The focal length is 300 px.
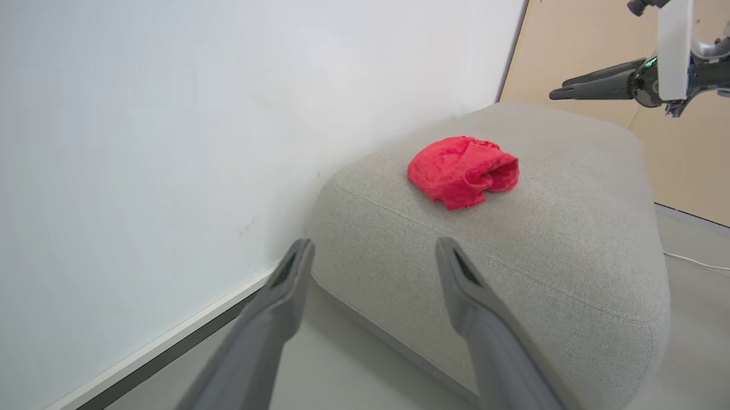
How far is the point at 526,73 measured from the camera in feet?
4.56

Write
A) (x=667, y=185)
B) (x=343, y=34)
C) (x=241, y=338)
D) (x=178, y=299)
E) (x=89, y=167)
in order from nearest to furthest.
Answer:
(x=241, y=338) < (x=89, y=167) < (x=178, y=299) < (x=343, y=34) < (x=667, y=185)

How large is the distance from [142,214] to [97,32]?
22.5cm

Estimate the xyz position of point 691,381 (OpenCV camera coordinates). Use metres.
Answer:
(0.713, 0.383, 0.573)

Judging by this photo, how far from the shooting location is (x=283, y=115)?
1.819 feet

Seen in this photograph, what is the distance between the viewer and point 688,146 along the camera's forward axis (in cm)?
113.0

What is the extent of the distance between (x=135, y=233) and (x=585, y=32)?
1.64 m

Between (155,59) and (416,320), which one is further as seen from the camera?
(416,320)

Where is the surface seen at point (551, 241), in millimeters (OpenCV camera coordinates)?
(250, 49, 391)

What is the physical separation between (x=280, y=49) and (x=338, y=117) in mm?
203

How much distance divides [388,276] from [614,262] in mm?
303

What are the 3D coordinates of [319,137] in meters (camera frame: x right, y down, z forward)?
(-0.098, -0.143, 0.652)

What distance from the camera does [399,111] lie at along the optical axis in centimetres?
86.6

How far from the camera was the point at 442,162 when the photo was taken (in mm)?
454

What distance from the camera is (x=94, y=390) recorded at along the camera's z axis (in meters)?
0.42

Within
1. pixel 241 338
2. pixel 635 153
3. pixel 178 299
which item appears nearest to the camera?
pixel 241 338

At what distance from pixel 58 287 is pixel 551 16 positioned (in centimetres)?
173.4

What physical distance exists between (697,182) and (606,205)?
1.21 meters

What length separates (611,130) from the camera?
844 mm

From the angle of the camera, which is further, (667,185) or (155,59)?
(667,185)

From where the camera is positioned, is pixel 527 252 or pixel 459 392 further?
pixel 459 392

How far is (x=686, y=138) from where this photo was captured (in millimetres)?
1124

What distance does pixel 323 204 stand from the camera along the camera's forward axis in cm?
53.7
